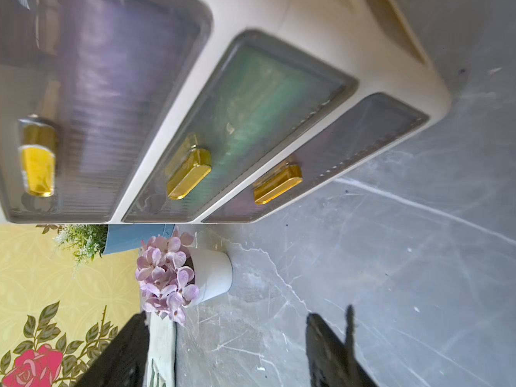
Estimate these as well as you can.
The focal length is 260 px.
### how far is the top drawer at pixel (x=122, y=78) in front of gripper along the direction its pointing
3.6 cm

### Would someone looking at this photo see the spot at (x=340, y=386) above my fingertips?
No

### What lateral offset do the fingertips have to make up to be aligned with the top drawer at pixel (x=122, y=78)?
Left: 3.6 cm

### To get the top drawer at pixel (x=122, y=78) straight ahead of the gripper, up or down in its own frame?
Up

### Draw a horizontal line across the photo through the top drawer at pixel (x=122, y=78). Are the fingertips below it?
Yes

